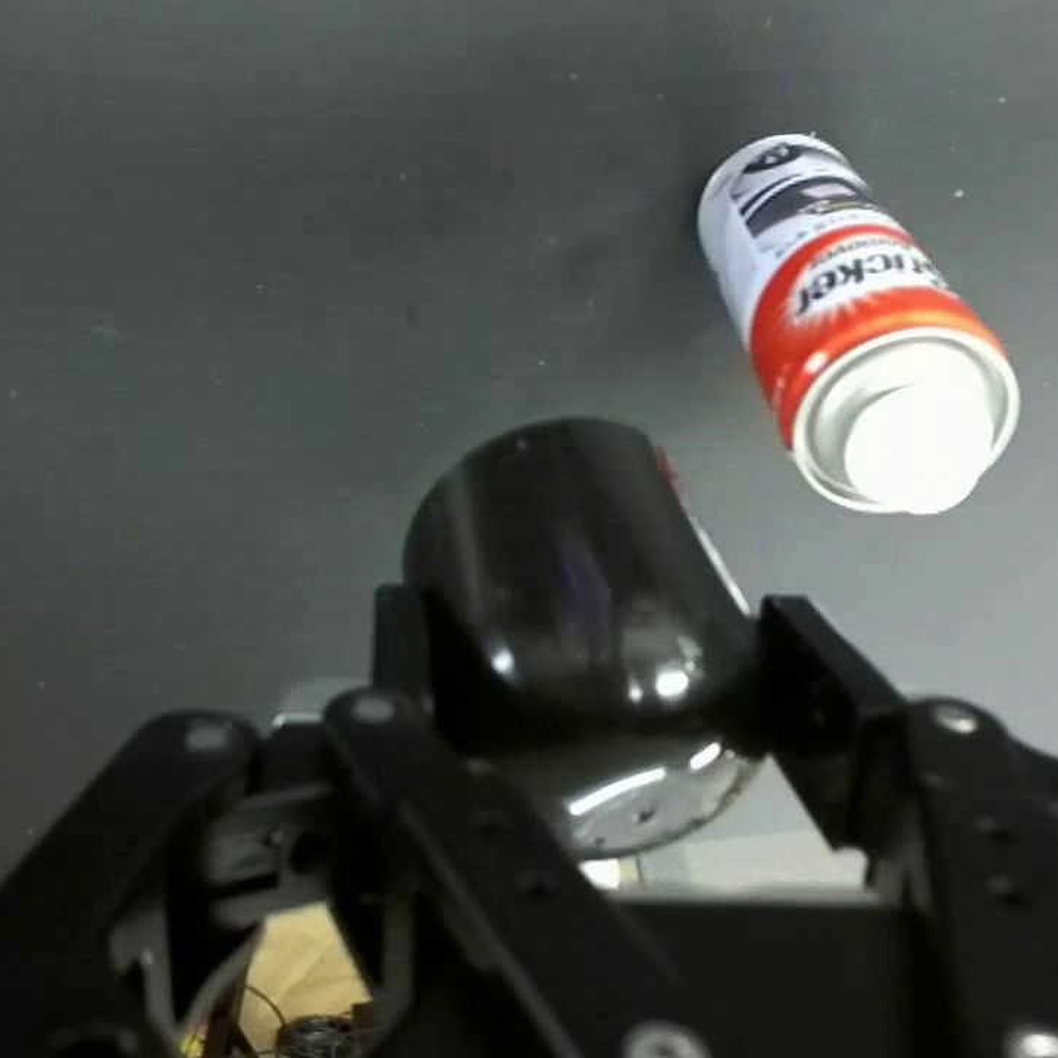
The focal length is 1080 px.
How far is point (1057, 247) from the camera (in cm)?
38.1
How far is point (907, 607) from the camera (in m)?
0.488
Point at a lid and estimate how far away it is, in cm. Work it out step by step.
Location: (922, 431)
Edges: (846, 438), (993, 457)
Apparent size = sqrt((993 - 846)^2 + (457 - 438)^2) = 148 px
Physical size: about 3.6 cm
Depth = focal length * physical size / apparent size = 1080 * 3.6 / 148 = 26.3 cm
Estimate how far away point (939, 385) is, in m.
0.250
